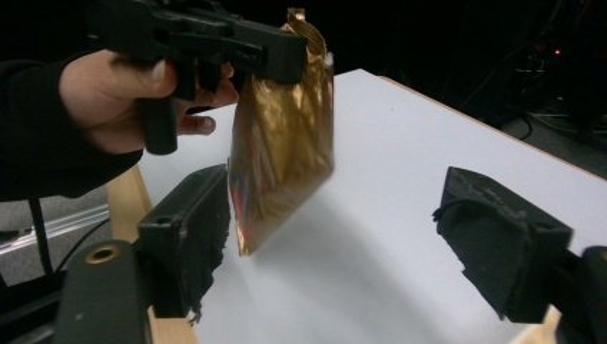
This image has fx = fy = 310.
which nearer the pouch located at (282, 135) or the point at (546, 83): pouch located at (282, 135)
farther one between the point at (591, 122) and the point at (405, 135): point at (591, 122)
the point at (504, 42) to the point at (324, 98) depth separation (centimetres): 115.7
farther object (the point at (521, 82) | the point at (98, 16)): point at (521, 82)
